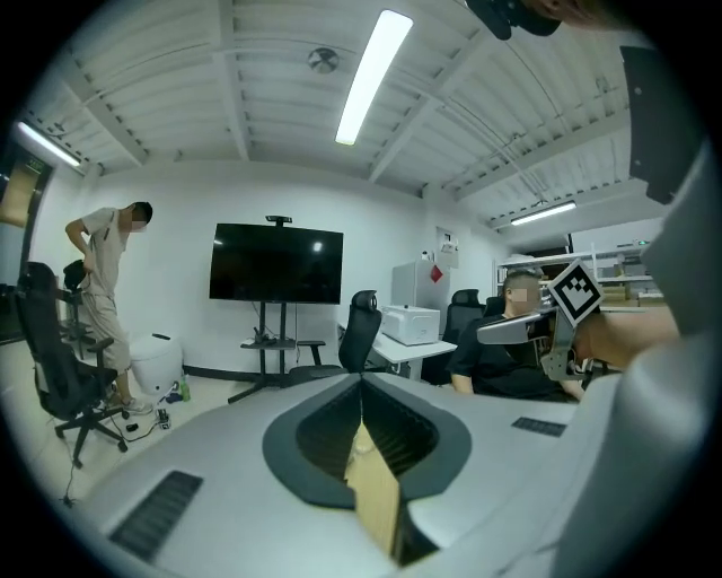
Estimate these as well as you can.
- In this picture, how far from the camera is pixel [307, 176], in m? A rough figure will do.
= 2.6
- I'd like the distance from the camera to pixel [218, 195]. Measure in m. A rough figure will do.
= 2.0
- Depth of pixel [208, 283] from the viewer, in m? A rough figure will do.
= 2.0
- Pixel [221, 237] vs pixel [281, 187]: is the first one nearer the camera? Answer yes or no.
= Yes
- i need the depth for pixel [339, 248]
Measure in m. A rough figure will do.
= 2.1
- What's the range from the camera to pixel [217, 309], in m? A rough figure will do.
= 2.0
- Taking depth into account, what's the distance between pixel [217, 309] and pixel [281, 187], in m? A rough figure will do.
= 2.2
